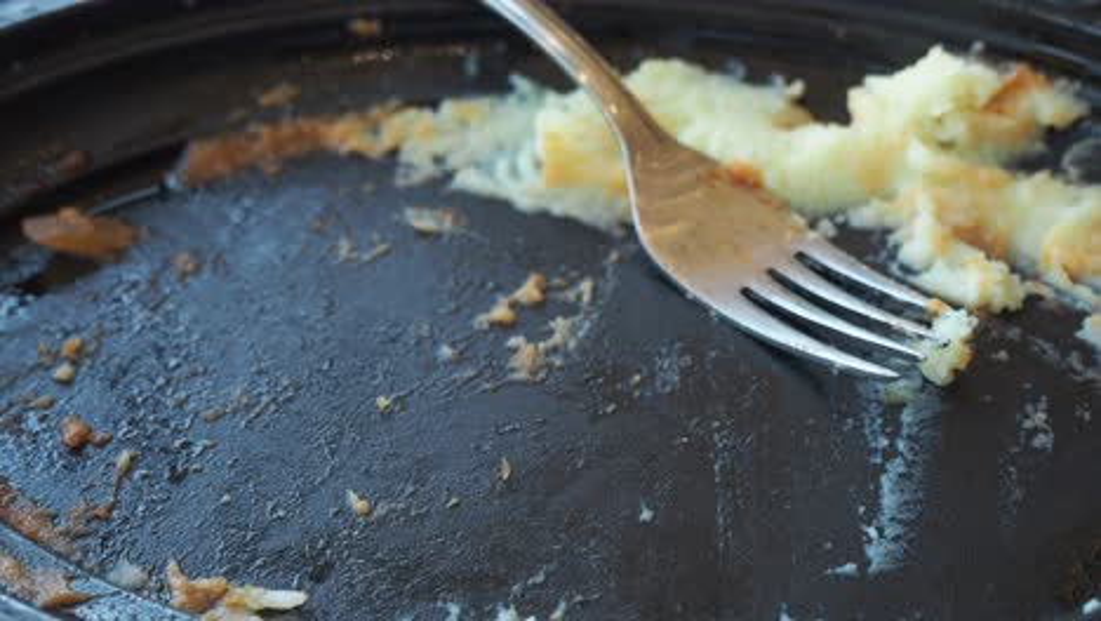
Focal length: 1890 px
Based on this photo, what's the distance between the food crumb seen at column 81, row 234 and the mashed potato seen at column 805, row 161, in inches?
About 5.1 in.

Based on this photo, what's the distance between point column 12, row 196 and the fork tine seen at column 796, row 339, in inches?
About 5.7 in.

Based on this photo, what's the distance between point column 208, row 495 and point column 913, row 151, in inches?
About 5.4 in.

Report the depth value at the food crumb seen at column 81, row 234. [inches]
That's 13.3 in.

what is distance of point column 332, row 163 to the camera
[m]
Roughly 0.355 m.

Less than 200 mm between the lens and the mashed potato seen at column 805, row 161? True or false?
false

